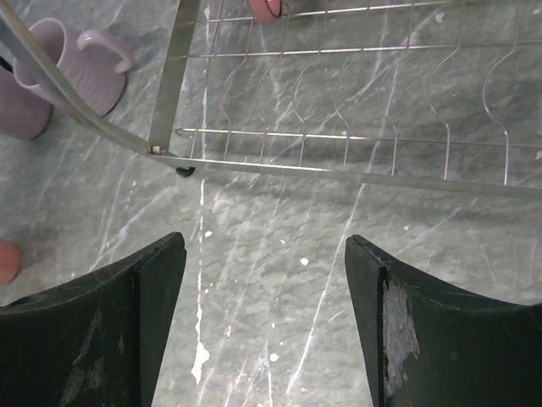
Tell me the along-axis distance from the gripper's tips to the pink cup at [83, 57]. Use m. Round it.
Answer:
About 0.30 m.
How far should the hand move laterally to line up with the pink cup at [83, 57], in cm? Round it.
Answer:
Left: 23 cm.
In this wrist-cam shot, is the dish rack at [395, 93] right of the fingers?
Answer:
Yes.
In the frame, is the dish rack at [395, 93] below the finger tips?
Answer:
No.
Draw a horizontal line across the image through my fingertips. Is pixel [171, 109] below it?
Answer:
No.
